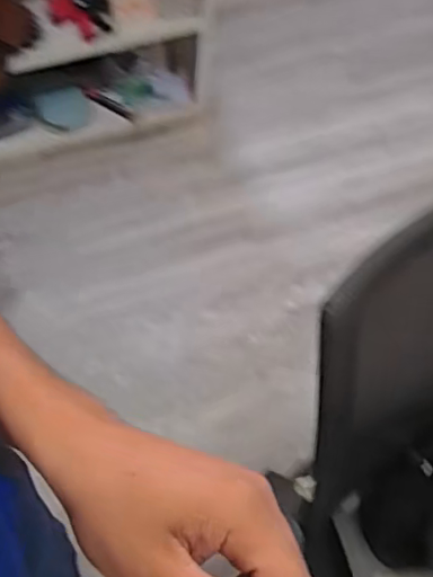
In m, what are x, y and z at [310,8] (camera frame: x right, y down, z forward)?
(0.266, -0.797, 2.004)

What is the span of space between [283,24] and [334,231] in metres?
0.70

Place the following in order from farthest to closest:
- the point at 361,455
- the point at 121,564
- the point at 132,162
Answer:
the point at 132,162 > the point at 361,455 > the point at 121,564

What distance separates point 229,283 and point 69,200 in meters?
0.49

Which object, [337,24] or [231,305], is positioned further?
[337,24]

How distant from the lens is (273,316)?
1.61 m

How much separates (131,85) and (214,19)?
12.10 inches

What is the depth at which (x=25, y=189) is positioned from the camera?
5.846 feet

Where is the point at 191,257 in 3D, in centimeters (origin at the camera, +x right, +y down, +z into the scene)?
(-6.8, -7.6, 171.7)

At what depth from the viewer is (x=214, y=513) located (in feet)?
0.87

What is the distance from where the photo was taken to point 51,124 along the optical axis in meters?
1.83

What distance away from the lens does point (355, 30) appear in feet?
6.97

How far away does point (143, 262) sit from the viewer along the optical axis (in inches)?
66.29

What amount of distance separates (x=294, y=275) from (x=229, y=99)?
56.1 centimetres

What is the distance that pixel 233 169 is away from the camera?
1.83 m

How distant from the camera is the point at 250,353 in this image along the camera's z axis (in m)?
1.54

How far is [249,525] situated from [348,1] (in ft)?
6.83

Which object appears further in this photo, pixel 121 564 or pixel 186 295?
pixel 186 295

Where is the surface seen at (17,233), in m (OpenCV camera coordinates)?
(-0.526, -0.141, 1.735)

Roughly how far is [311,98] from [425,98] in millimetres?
328

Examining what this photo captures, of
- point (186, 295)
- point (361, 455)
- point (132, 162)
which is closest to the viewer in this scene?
point (361, 455)

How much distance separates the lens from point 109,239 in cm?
171.4
